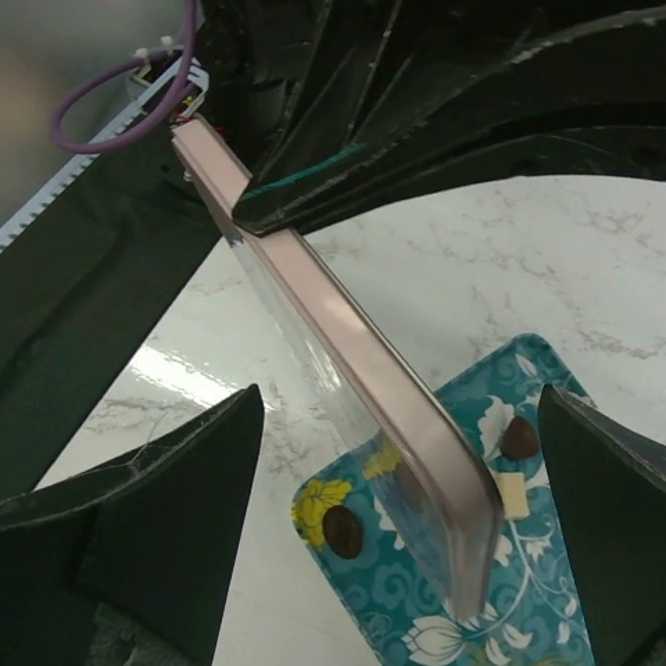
The teal flowered tray at pixel (529, 625) is positioned to the gripper's right.
Along where the gripper points, the separation between its tips and the teal flowered tray at pixel (529, 625) is 1.1 centimeters.
